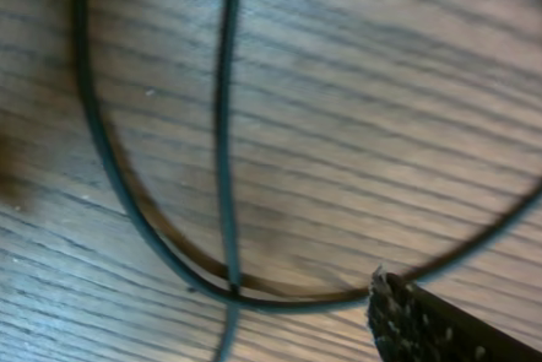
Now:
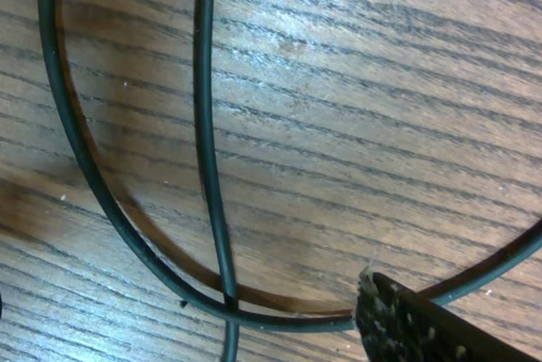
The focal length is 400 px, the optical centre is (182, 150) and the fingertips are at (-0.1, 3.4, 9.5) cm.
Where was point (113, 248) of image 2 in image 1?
[130, 243]
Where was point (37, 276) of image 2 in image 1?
[57, 268]
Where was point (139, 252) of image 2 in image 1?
[156, 247]
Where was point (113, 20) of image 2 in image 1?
[140, 31]
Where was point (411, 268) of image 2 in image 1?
[392, 257]
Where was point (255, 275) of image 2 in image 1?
[256, 264]
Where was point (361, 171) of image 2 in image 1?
[355, 175]
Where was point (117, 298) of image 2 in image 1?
[131, 286]
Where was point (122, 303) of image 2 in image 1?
[135, 291]
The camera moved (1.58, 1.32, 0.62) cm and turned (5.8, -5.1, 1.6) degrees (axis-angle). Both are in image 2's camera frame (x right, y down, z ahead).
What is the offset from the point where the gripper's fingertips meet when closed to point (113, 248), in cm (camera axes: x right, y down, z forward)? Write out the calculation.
Match in image 1: (130, 243)
Lens distortion: small
Without the rotation = (130, 243) rotated by (-5.8, 5.1, -1.6) degrees = (168, 287)
Parallax in x = 168 - 113 = 55 px
Pixels from centre = 168 - 182 = -14 px
Depth = (focal length × move right - pixels from centre × move ahead) / parallax = (400 × 1.58 - (-14) × 0.62) / 55 = (632 - (-8.68)) / 55 = 640.68 / 55 = 11.6 cm
Right of the camera = (x - centre x) × depth / focal length = (113 - 182) × 11.6 / 400 = -2.0 cm
Down from the camera = (y - centre y) × depth / focal length = (248 - 150) × 11.6 / 400 = 2.8 cm
Offset = (right, down, depth) - fingertips = (-2.0, 2.8, 11.6) - (-0.1, 3.4, 9.5) = (-1.9, -0.6, 2.1) cm
Would closing now pinch that exact spot? no
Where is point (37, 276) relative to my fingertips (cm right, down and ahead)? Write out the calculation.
Match in image 1: (57, 268)
Lens distortion: small
Without the rotation = (57, 268) rotated by (-5.8, 5.1, -1.6) degrees = (95, 313)
Parallax in x = 95 - 37 = 58 px
Pixels from centre = 95 - 182 = -87 px
Depth = (focal length × move right - pixels from centre × move ahead) / parallax = (400 × 1.58 - (-87) × 0.62) / 58 = (632 - (-53.94)) / 58 = 685.94 / 58 = 11.8 cm
Right of the camera = (x - centre x) × depth / focal length = (37 - 182) × 11.8 / 400 = -4.3 cm
Down from the camera = (y - centre y) × depth / focal length = (276 - 150) × 11.8 / 400 = 3.7 cm
Offset = (right, down, depth) - fingertips = (-4.3, 3.7, 11.8) - (-0.1, 3.4, 9.5) = (-4.2, 0.3, 2.3) cm
Would closing now pinch that exact spot? no
